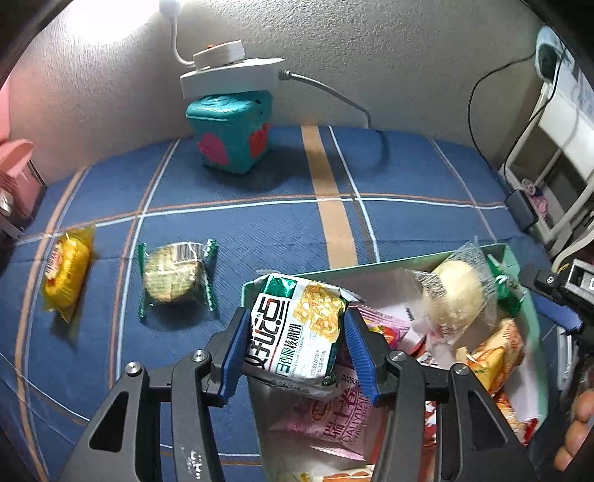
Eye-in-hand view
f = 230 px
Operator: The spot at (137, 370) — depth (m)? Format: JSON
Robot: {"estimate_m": 0.061}
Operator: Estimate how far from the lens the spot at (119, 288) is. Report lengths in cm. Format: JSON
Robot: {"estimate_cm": 17.3}
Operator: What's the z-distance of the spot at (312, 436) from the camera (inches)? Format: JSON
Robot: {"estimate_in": 4.1}
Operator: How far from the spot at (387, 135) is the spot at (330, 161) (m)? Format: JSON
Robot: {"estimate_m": 0.143}
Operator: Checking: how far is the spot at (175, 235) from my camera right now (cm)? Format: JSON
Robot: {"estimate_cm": 20.4}
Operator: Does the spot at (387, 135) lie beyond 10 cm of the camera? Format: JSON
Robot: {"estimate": true}
